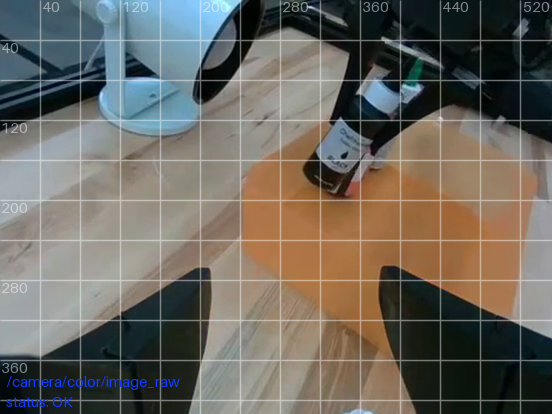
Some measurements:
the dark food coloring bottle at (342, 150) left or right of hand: right
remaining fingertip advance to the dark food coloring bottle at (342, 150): 0.219 m
